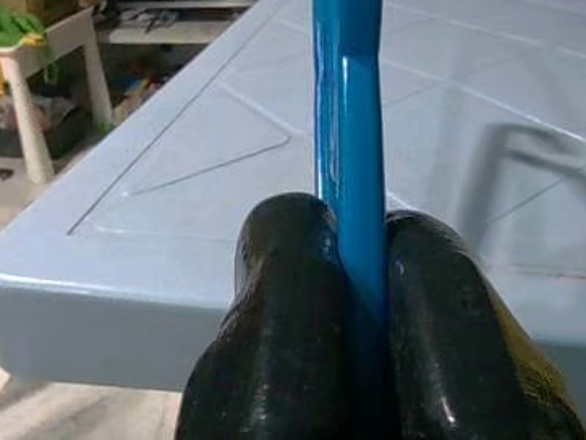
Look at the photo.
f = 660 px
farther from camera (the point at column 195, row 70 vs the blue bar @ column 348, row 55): the point at column 195, row 70
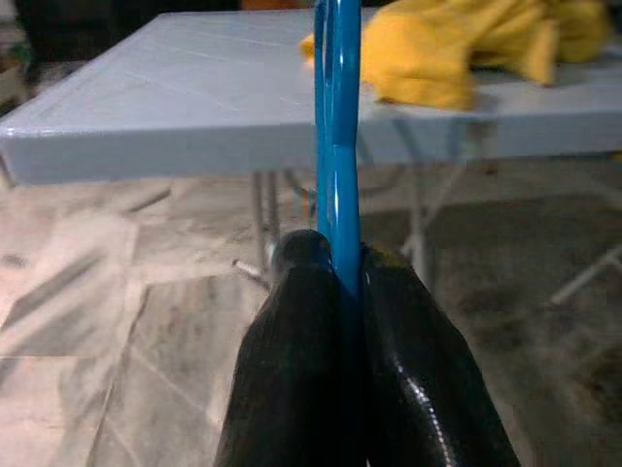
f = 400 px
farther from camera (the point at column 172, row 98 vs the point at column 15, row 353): the point at column 15, row 353
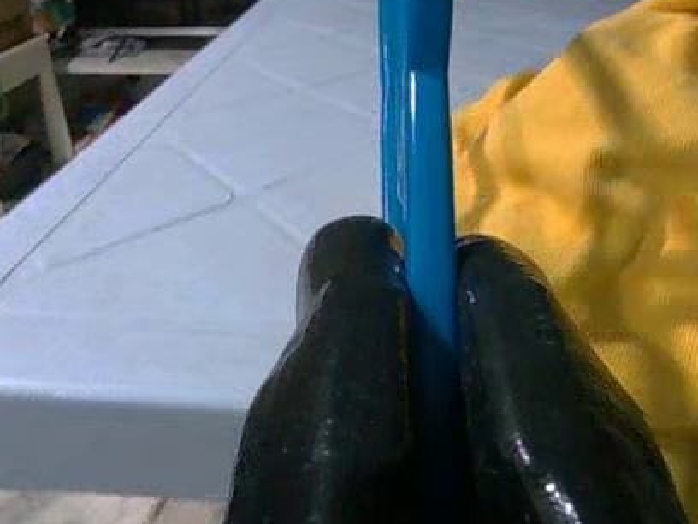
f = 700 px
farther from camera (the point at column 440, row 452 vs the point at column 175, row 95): the point at column 175, row 95
